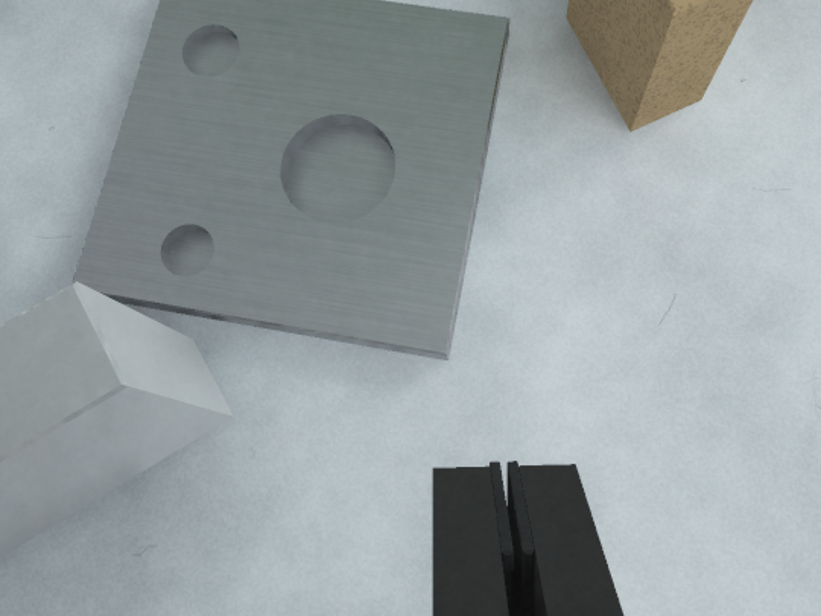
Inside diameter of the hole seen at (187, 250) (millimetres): 14 mm
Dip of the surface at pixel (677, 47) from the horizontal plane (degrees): 90 degrees
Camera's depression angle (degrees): 77 degrees
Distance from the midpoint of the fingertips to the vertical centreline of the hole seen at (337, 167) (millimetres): 98 mm
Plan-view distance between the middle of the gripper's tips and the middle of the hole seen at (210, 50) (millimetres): 148 mm
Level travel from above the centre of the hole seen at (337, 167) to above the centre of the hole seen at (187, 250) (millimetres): 45 mm
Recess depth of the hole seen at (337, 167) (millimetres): 7 mm
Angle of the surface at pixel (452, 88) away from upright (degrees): 90 degrees
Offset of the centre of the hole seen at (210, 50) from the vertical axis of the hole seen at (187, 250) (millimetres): 59 mm
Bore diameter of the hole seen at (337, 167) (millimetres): 31 mm
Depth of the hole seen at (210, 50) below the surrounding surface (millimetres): 4 mm
